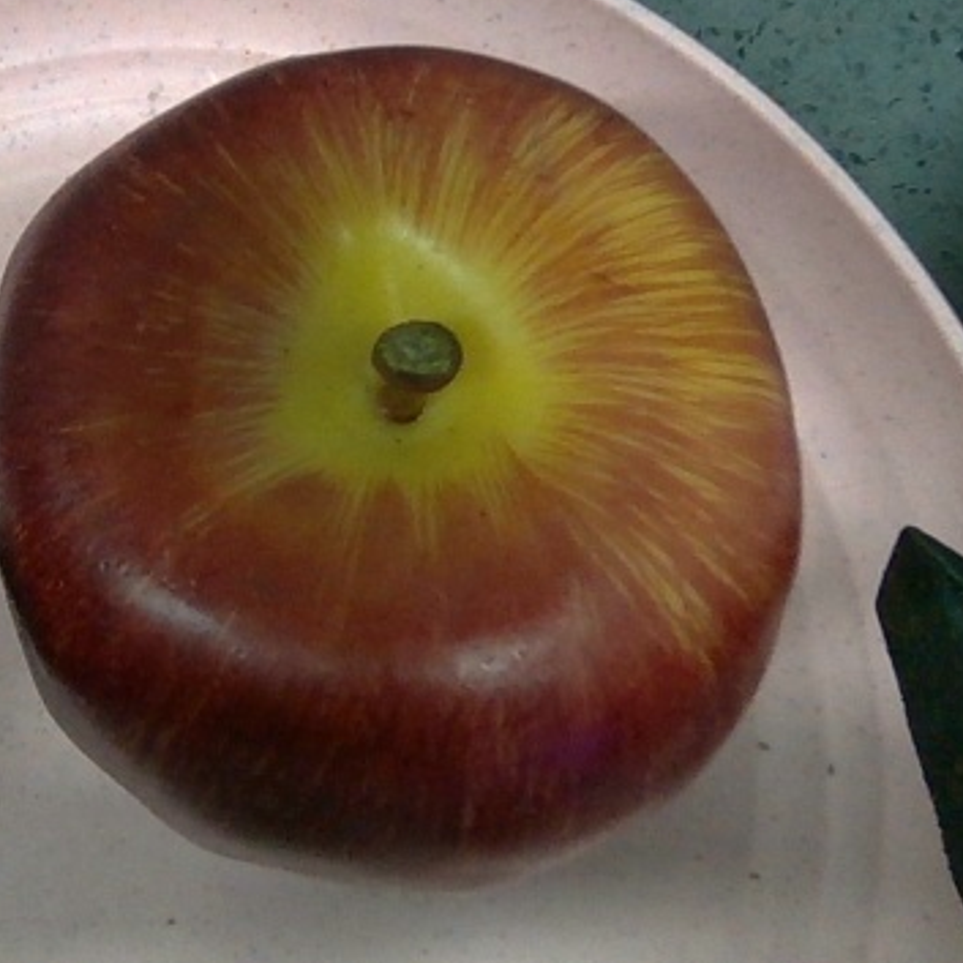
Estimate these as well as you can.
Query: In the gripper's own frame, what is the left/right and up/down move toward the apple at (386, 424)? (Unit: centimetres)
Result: 0.5 cm to the left, then 2.1 cm up
